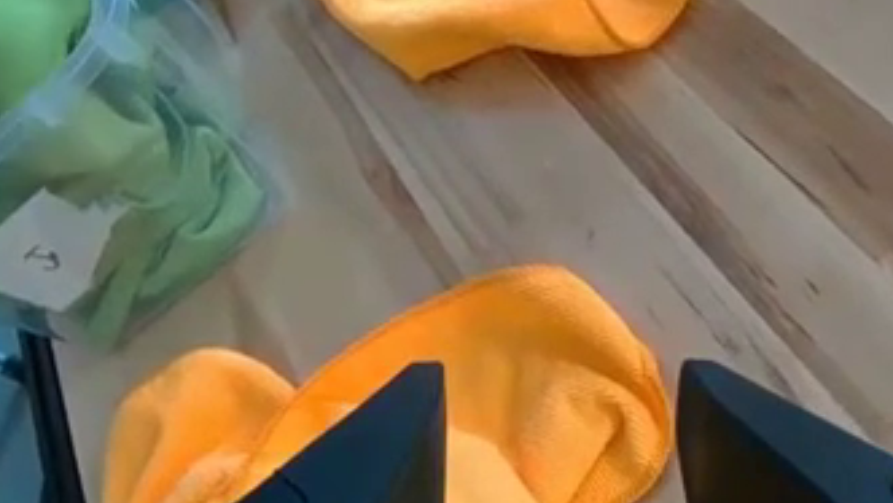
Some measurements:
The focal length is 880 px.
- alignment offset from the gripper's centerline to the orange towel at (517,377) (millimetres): left 1, then down 118
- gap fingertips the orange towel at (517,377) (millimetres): 249
